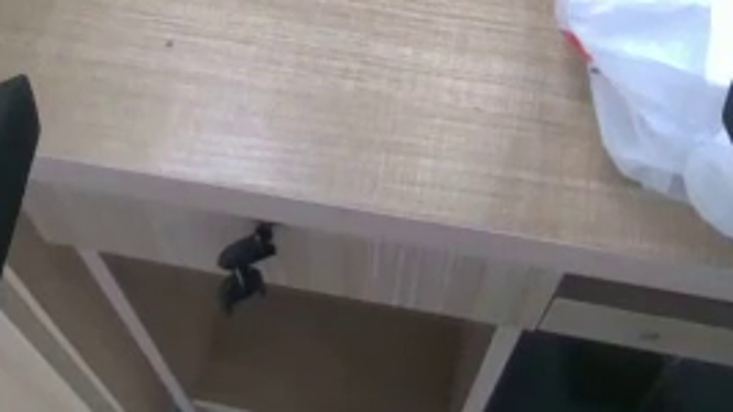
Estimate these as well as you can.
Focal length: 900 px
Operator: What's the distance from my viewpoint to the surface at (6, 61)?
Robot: Roughly 40.5 cm.
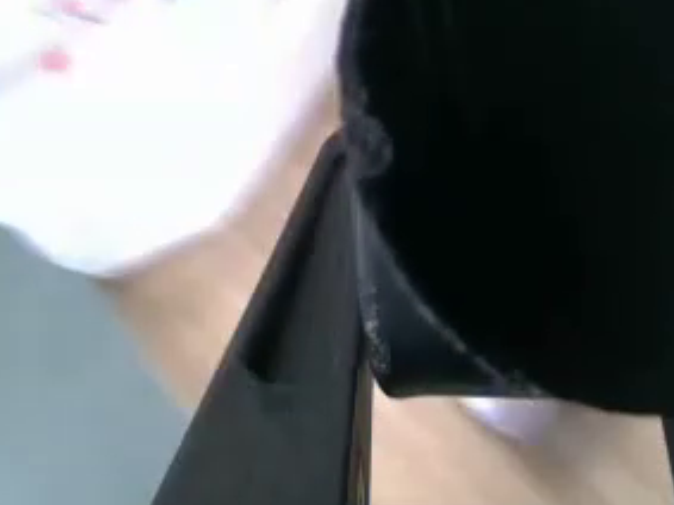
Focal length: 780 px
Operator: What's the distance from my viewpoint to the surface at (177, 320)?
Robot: Roughly 43.3 cm.
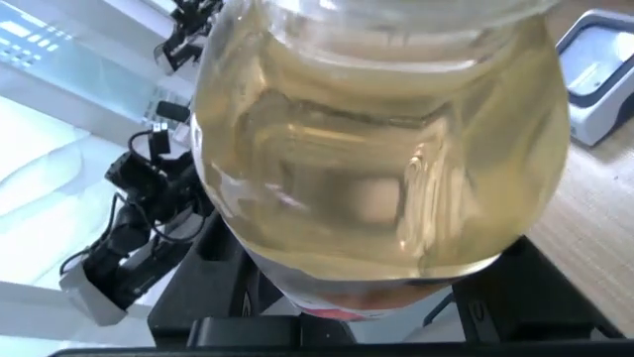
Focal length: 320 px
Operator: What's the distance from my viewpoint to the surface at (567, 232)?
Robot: Roughly 35.4 cm.
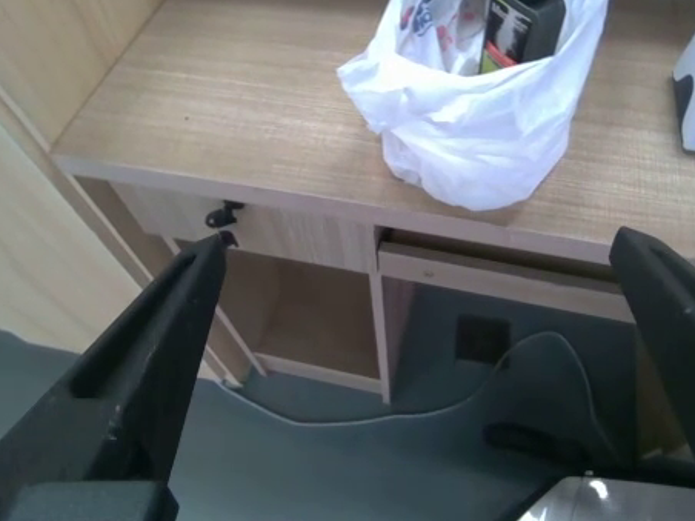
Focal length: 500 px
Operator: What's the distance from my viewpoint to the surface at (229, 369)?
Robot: Roughly 98.0 cm.
